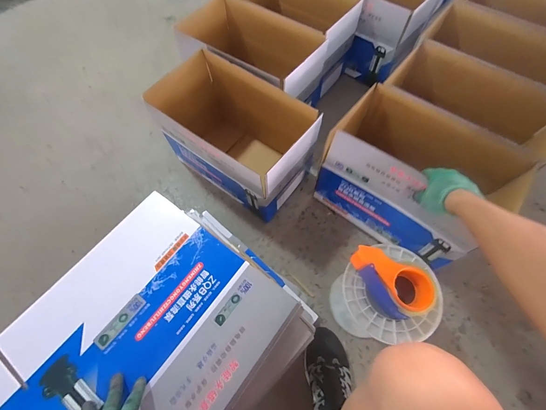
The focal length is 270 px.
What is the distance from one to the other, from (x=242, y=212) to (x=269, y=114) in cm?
30.7

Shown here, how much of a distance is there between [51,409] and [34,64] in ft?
4.173

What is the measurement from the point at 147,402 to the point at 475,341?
0.766 metres

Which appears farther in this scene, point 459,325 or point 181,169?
point 181,169

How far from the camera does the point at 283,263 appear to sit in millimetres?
781

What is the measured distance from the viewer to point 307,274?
30.43 inches

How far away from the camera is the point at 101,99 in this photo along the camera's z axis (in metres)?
1.037

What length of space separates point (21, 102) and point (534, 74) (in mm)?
1741

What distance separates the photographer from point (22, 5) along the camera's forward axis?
1.284 metres

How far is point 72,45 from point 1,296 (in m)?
1.012

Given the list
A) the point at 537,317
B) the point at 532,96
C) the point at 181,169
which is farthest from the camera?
the point at 181,169

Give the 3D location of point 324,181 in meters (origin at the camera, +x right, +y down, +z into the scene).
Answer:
(0.146, -0.068, 0.763)

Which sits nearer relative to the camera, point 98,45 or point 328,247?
point 328,247

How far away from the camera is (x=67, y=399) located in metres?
0.444

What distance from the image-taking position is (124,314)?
50.5 cm

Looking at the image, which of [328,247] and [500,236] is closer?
[500,236]

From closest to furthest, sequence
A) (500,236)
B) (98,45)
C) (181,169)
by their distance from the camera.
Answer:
(500,236)
(181,169)
(98,45)

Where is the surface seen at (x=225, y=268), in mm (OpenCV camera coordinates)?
(-96, 126, 539)

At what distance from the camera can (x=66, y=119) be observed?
998 millimetres

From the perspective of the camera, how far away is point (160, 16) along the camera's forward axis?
4.012 feet

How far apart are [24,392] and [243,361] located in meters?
0.364

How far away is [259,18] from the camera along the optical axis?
89.4cm

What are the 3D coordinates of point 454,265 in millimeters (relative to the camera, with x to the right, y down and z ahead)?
(523, 174, 775)
